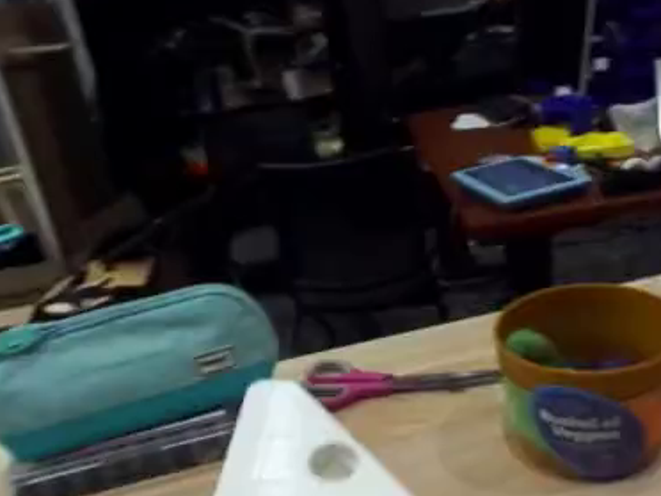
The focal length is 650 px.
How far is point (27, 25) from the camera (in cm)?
330.9
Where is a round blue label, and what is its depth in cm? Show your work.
Pixel: (592, 431)
Opposite edges: (541, 432), (644, 432)
Apparent size = 644 − 541 = 103 px
Physical size ≈ 6.9 cm
Distance from the camera = focal length × physical size ÷ apparent size = 650 × 6.9 ÷ 103 = 43.5 cm
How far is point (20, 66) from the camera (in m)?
3.194
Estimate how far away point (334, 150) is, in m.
3.552
